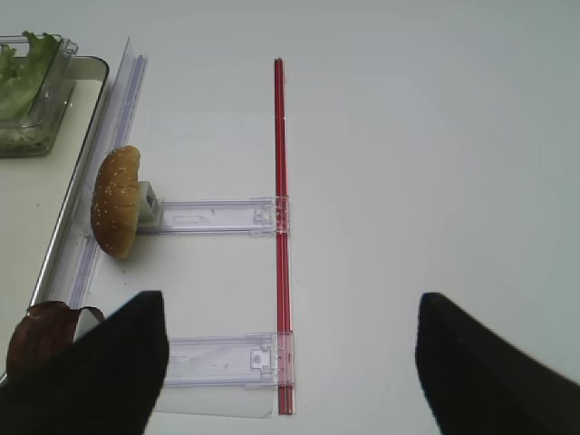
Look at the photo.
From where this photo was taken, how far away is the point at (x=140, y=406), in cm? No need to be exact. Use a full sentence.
From the lens, the point at (x=140, y=406) is about 10 centimetres away.
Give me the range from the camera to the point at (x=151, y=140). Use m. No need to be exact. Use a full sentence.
The point at (x=151, y=140) lies at roughly 0.46 metres from the camera.
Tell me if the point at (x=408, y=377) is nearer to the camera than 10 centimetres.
no
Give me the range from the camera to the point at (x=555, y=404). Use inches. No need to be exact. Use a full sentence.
Seen from the camera, the point at (x=555, y=404) lies at a depth of 3 inches.
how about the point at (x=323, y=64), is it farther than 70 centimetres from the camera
no
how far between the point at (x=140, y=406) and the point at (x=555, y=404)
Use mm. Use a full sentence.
The straight-line distance between the point at (x=140, y=406) and the point at (x=555, y=404) is 84 millimetres.
